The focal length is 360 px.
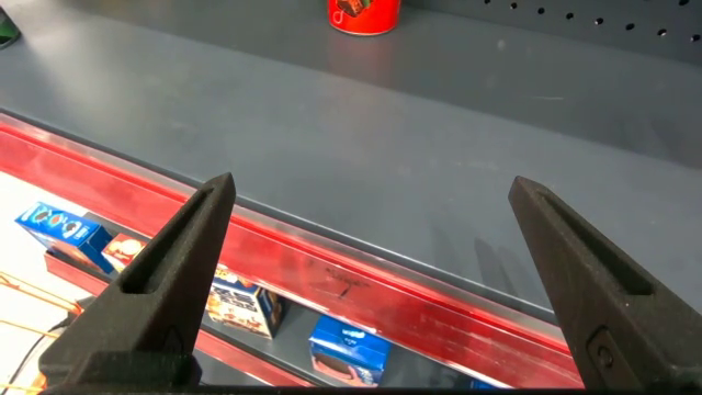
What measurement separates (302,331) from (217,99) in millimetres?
363

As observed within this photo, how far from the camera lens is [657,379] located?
0.064 m

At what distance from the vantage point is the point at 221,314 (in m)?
0.478

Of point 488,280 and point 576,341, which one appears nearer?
point 576,341

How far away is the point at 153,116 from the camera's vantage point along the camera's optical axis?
22.2cm

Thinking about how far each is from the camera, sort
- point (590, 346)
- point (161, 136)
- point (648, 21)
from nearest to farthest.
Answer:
point (590, 346) < point (161, 136) < point (648, 21)

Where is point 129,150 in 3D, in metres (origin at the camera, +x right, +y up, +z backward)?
(-0.122, 0.025, -0.200)

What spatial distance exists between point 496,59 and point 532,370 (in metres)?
0.211

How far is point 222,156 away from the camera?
0.201 m

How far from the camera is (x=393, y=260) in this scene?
164 millimetres

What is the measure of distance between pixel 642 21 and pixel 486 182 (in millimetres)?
247

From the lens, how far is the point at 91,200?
8.68 inches

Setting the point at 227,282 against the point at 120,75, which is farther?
the point at 227,282

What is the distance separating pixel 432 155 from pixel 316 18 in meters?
0.178

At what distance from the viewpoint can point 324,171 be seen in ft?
0.642

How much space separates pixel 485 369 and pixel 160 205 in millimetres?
184

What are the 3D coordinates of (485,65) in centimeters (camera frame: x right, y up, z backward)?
(10.0, 9.6, -26.3)

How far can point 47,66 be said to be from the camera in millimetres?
256

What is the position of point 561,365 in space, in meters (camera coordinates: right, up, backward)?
(0.088, -0.070, -0.148)

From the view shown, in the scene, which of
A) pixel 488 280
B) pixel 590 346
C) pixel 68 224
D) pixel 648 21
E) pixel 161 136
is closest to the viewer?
pixel 590 346

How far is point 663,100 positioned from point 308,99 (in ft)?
0.773

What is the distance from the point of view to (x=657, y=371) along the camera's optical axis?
0.064 meters
